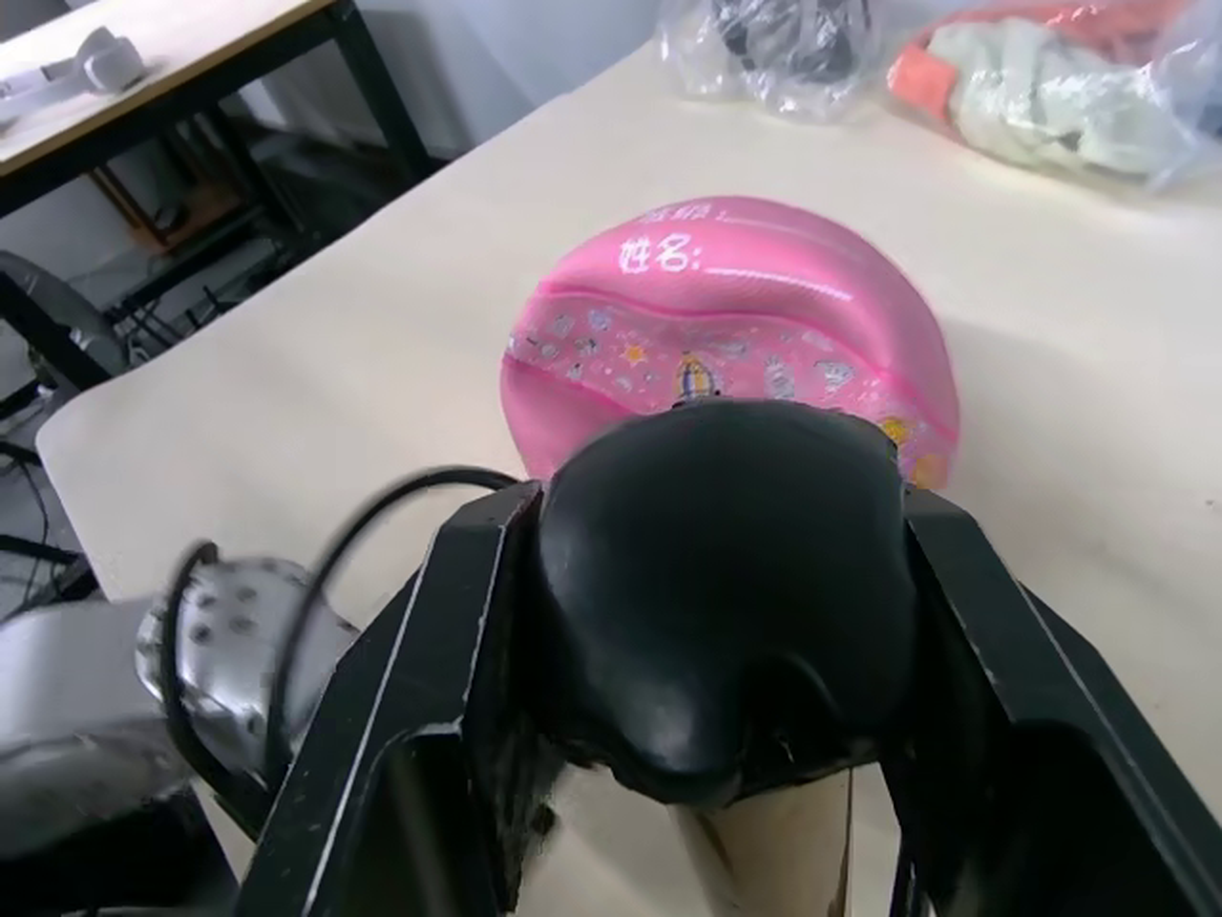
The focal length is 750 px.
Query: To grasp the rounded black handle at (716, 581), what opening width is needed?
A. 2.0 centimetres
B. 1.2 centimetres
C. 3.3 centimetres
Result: C
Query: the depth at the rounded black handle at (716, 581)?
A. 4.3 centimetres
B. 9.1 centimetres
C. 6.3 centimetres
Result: C
